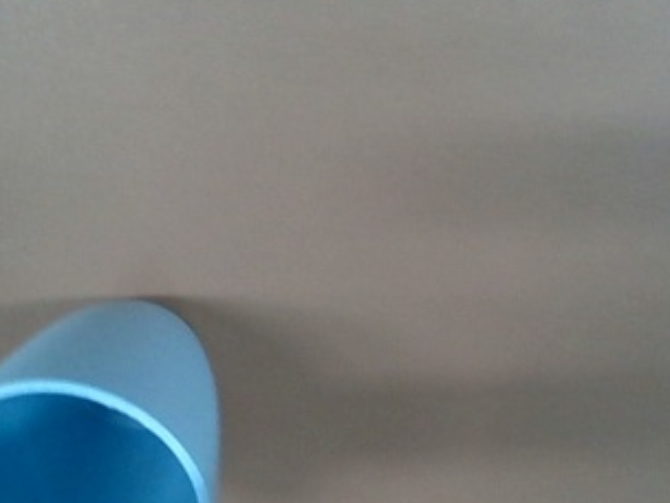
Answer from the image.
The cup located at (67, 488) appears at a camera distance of 27.3 cm.
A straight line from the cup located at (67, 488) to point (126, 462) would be 2.5 cm long.
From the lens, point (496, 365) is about 30.7 cm away.
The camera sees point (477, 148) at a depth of 28.8 cm.
